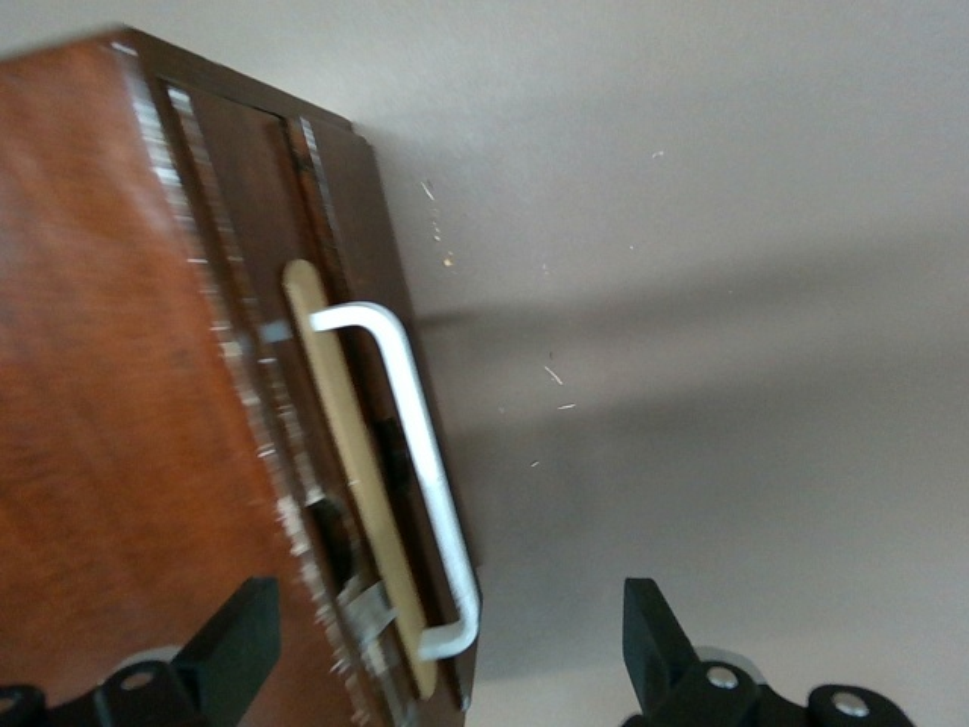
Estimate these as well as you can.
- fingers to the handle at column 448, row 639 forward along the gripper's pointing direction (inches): 3.4
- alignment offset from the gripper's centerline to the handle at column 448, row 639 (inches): left: 0.3 and down: 2.5
